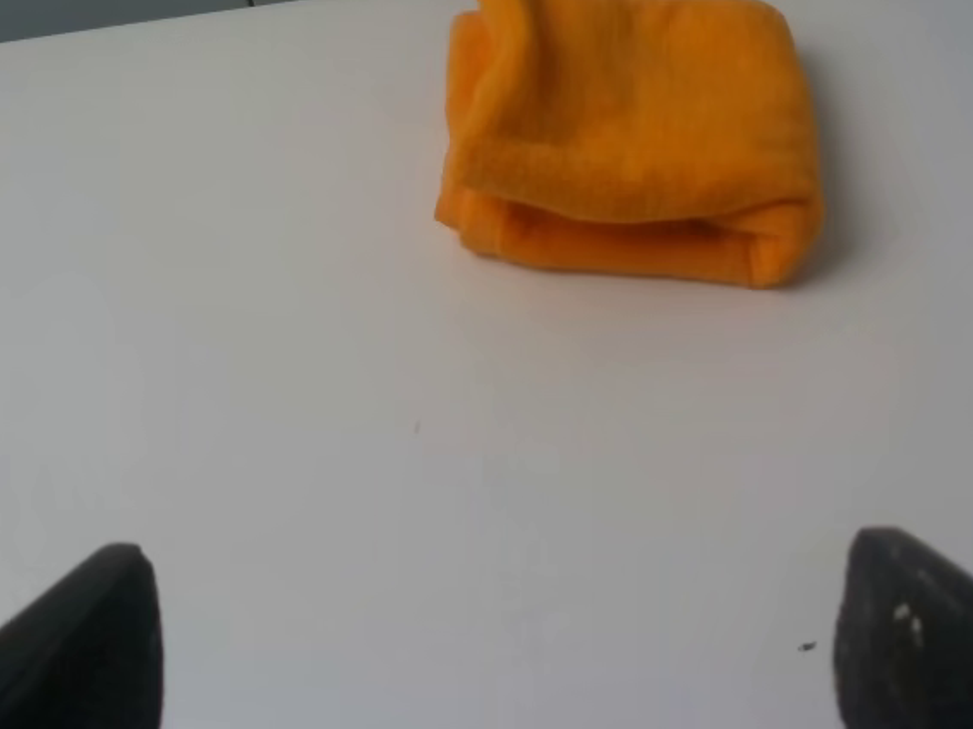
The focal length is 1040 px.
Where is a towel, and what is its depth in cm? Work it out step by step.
Pixel: (634, 127)
Edges: (446, 104), (815, 138)
Size in the image = √((815 − 446)² + (138 − 104)²) = 371 px
True size ≈ 17.8 cm
Depth = focal length × true size ÷ size in the image = 1040 × 17.8 ÷ 371 = 49.9 cm
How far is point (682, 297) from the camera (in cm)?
50.6
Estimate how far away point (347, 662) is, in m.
0.397
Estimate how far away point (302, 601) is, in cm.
41.4
